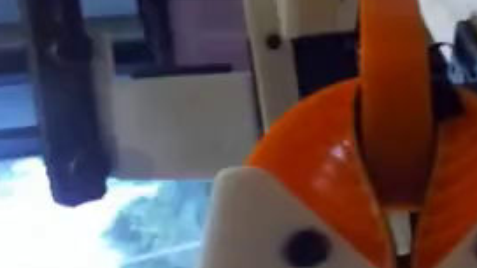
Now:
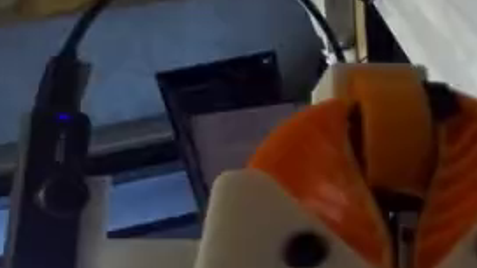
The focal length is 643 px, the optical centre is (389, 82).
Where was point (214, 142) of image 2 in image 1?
[189, 25]
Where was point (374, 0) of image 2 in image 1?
out of view
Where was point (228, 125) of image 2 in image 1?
[206, 12]
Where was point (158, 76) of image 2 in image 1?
out of view
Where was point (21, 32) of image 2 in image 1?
out of view
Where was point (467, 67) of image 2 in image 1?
out of view
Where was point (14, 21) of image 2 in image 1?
out of view
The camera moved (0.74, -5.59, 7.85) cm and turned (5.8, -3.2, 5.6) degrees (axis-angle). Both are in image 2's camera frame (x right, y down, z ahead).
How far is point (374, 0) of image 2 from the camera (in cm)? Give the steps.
Match in image 1: out of view, so can't triangulate
Depth by eye ≈ 87.1 cm
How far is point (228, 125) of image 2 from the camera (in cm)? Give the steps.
Match in image 1: (206, 12)
Lens distortion: small
With the camera's turn undone = (206, 12) rotated by (-5.8, 3.2, -5.6) degrees = (242, 94)
Shift in y = 94 - 125 = -31 px
Pixels from centre = 94 - 82 = 12 px
Depth = (focal length · move down - pixels from centre · move ahead) / shift = (643 · (-5.59) - 12 · 7.85) / (-31) = (-3594.37 - 94.2) / (-31) = -3688.57 / (-31) = 119.0 cm
